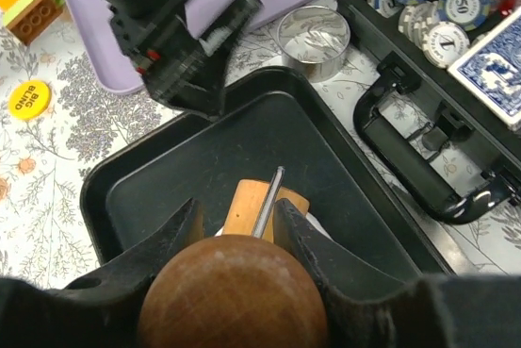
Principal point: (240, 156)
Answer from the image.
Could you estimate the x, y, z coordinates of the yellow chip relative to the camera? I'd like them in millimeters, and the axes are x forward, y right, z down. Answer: 461, -240, -65
